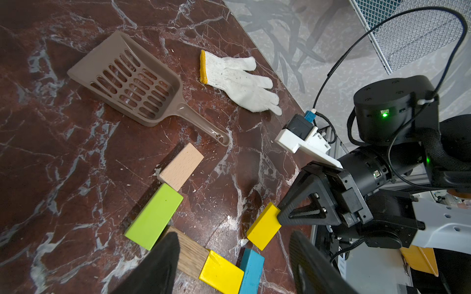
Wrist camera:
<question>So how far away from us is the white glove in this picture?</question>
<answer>Approximately 0.327 m</answer>
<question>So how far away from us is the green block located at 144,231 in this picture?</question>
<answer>Approximately 0.172 m</answer>
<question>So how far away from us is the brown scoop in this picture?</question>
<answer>Approximately 0.225 m</answer>
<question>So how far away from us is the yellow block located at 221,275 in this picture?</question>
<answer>Approximately 0.204 m</answer>
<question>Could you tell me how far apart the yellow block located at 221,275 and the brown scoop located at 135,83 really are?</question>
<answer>Approximately 0.260 m</answer>
